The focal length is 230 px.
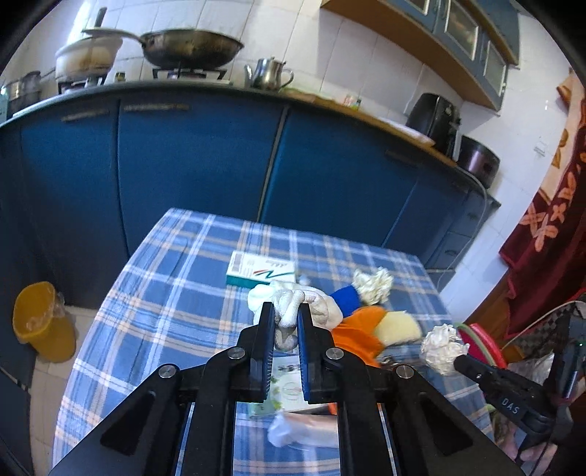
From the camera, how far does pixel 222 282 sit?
0.942 feet

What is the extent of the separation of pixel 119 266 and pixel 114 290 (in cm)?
45.4

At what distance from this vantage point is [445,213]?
776mm

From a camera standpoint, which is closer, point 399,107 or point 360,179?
point 360,179

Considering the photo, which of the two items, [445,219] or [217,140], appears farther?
[445,219]

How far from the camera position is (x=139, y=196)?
0.46 m

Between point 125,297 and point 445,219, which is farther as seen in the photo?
point 445,219

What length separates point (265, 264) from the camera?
1.015 ft

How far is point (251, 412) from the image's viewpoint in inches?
6.03

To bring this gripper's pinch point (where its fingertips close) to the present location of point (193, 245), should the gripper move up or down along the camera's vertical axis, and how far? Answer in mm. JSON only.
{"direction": "up", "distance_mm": 43}

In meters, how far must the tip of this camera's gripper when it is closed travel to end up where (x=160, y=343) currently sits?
0.16

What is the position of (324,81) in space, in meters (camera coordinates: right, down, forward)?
(0.163, -0.761, 0.800)

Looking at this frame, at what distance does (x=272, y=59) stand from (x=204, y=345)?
90.2 cm

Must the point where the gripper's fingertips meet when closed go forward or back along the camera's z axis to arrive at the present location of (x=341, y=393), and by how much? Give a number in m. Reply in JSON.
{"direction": "back", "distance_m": 0.073}

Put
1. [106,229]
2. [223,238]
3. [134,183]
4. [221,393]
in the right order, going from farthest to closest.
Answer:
[106,229] → [134,183] → [223,238] → [221,393]

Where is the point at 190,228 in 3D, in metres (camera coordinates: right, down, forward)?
(-0.167, -0.037, 0.360)

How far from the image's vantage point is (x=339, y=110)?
428mm

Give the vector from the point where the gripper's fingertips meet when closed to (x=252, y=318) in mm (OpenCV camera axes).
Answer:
(-42, 45, 127)

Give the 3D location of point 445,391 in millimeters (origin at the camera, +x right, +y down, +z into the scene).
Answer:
(223, 200, 214)

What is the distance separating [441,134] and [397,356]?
0.94 meters

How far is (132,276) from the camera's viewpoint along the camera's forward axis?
24.6 centimetres

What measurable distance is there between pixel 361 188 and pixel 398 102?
78.1cm

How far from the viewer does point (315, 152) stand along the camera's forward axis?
510 mm

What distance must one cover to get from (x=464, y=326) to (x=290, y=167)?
602 mm

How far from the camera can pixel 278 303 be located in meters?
0.12

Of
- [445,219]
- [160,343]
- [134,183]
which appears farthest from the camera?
[445,219]

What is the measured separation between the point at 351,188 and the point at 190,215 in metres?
0.43
